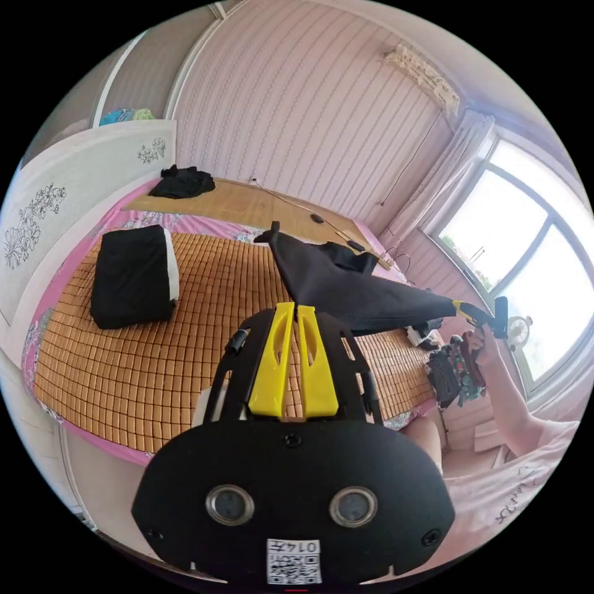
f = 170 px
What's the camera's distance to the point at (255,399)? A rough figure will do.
Around 62 millimetres.
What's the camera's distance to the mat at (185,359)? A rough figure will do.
Around 374 millimetres.
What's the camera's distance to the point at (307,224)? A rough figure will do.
Around 1163 millimetres.
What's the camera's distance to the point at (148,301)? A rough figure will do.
Around 341 millimetres.
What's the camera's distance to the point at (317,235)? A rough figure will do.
Around 1101 millimetres.
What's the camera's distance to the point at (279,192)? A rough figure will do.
Around 1434 millimetres.
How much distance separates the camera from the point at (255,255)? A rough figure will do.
The depth is 739 millimetres.
